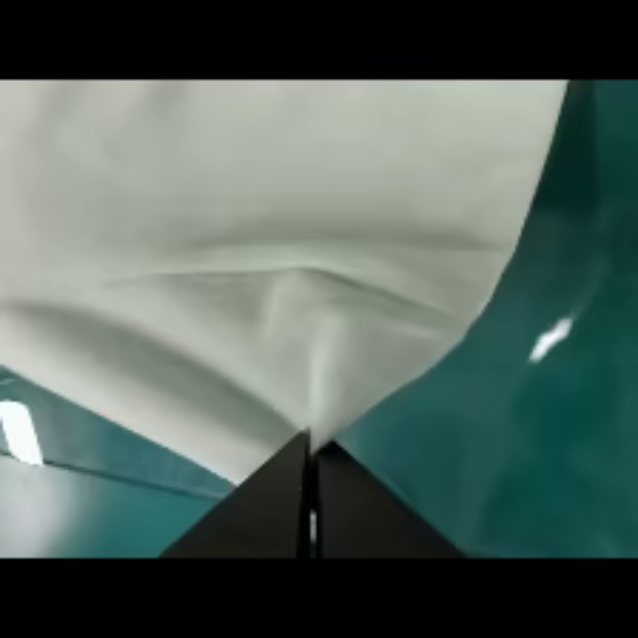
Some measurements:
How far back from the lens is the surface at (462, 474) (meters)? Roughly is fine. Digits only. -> 0.31
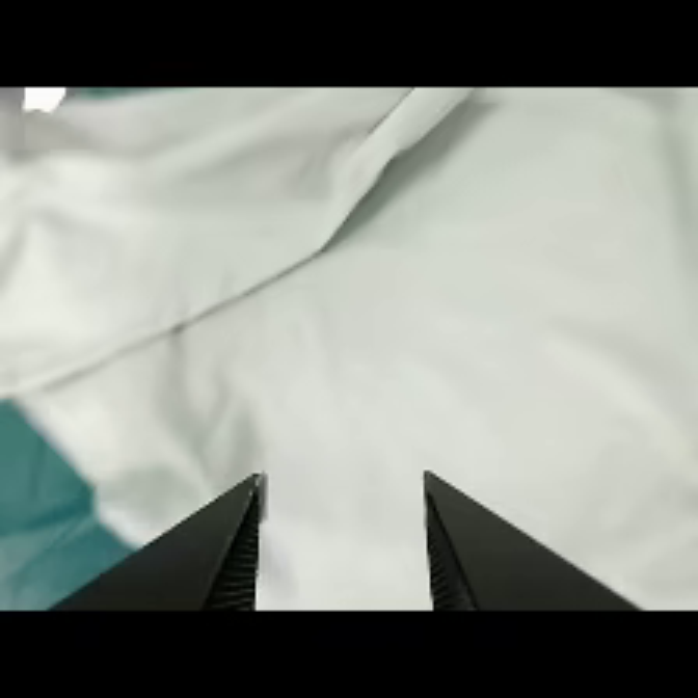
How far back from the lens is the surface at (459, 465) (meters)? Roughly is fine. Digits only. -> 0.37
